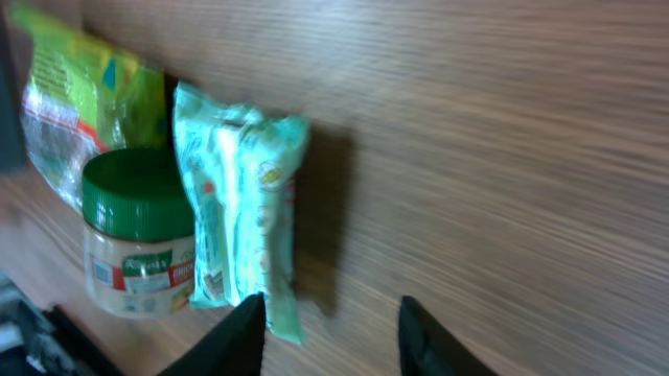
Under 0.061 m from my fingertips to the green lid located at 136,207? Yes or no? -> no
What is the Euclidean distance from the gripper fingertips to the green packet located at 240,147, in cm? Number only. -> 8.1
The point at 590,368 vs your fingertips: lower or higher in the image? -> lower
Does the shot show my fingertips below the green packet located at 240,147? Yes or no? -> yes
